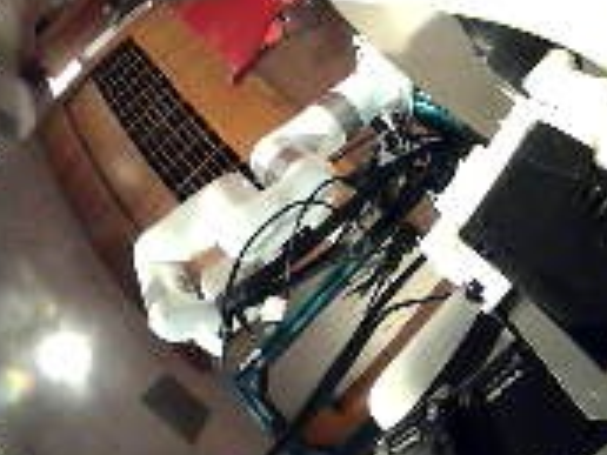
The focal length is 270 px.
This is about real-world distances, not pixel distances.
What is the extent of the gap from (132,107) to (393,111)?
12.134 ft

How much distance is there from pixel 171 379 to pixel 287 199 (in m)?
3.04

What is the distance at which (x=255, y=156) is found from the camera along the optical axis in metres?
0.45

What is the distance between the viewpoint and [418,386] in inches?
8.58

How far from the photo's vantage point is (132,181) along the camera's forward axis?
3103mm

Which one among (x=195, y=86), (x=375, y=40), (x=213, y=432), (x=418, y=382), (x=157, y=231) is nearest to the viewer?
(x=418, y=382)

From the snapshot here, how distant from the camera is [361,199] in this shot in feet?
1.28

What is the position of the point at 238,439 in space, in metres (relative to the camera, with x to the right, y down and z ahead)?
(-0.805, 2.208, 2.425)

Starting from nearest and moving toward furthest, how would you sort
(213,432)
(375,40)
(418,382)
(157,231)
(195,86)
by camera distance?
(418,382)
(375,40)
(157,231)
(213,432)
(195,86)

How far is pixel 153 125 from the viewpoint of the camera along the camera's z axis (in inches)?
123.05

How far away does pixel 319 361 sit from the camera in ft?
10.76

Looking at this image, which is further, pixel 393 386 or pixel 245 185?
pixel 245 185

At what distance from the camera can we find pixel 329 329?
329.7cm

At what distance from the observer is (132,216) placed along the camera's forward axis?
308.9 cm

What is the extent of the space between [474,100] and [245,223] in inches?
13.41

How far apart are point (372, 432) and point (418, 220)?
8.535ft

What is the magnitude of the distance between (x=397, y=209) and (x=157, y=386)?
111.80 inches

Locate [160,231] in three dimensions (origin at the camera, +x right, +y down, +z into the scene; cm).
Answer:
(-22.8, 0.8, 41.5)

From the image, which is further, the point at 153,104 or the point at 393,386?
the point at 153,104

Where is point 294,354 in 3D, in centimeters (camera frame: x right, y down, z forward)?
(-16.2, 159.6, 326.9)

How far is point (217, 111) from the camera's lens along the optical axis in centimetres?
313.3

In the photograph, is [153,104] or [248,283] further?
[153,104]

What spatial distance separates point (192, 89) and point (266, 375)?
11.473ft
